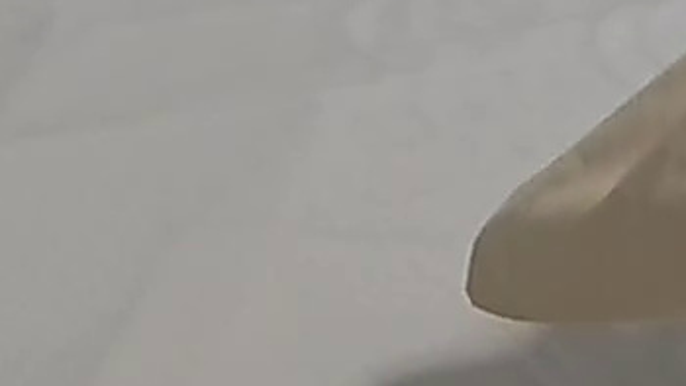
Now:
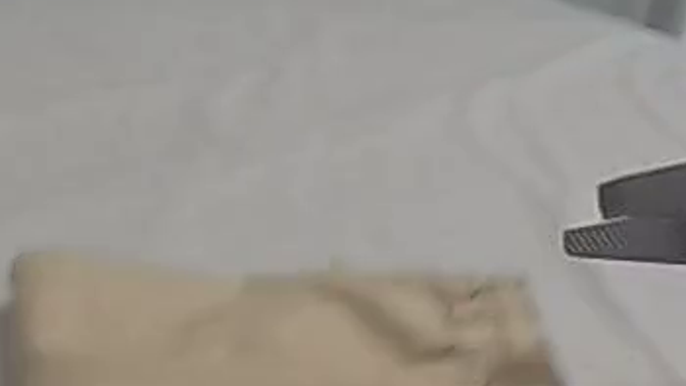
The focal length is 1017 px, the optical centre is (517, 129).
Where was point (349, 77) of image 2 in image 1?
[478, 3]
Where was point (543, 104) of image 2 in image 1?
[670, 33]
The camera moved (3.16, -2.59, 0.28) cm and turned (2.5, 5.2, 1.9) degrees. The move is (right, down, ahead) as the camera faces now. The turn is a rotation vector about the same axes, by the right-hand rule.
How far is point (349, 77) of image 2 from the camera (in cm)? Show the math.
Match in image 1: (478, 3)
Lens distortion: small
With the camera's turn undone = (478, 3) rotated by (-2.5, -5.2, -1.9) degrees = (382, 50)
Shift in x = 382 − 349 = 33 px
Pixels from centre = 382 − 517 = -135 px
Depth = (focal length × move right − pixels from centre × move ahead) / shift = (1017 × 3.16 − (-135) × 0.28) / 33 = (3213.72 − (-37.8)) / 33 = 3251.52 / 33 = 98.5 cm
